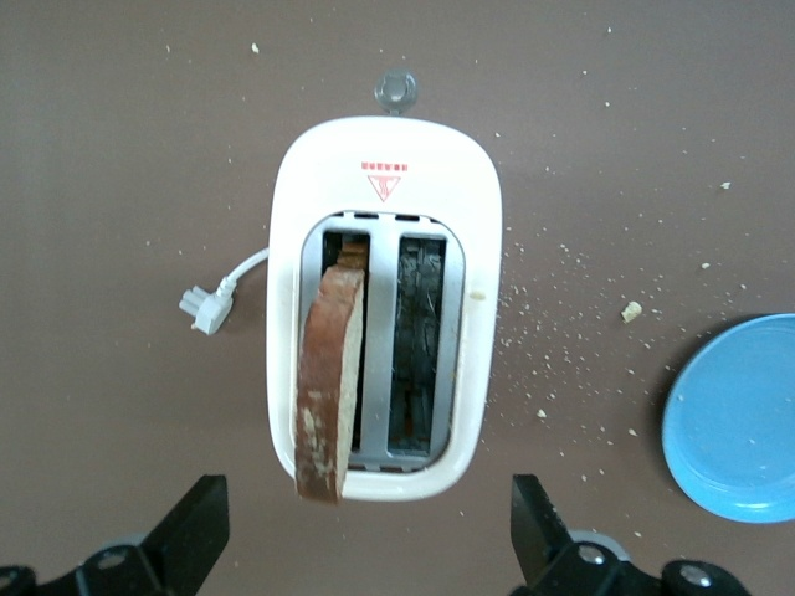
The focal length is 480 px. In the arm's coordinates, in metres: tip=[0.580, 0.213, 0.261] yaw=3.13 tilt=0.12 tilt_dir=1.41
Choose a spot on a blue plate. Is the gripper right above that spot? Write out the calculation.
Blue plate: pixel (729, 409)
Where the gripper would land: (387, 369)
Gap right in the image ~ 0.306 m
Gap up in the image ~ -0.097 m
Image right, in the arm's axes = (cos(yaw), sin(yaw)) = (cos(3.13), sin(3.13)) = (-1.000, 0.012)
Image up, in the arm's axes = (-sin(yaw), cos(yaw)) = (-0.012, -1.000)
Move = gap right * image right + gap up * image up = 0.306 * (-1.000, 0.012) + (-0.097) * (-0.012, -1.000) = (-0.305, 0.101) m
New position = tip + move = (0.580, 0.213) + (-0.305, 0.101) = (0.275, 0.314) m
Length of the move = sqrt((-0.305)**2 + 0.101**2) = 0.321 m
Lined up (within 0.02 m)? 0.321 >= 0.02, so no
